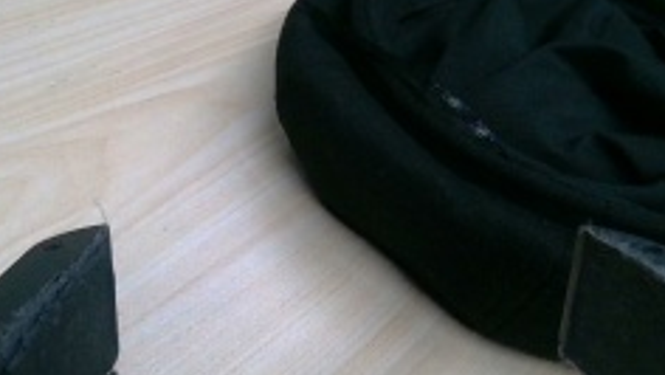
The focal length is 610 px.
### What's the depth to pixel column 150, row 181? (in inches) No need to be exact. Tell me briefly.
About 8 inches.

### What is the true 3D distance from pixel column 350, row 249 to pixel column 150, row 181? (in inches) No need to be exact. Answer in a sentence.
I'd say 3 inches.

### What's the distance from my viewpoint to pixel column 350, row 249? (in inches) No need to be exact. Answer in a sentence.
It's roughly 8 inches from the lens.

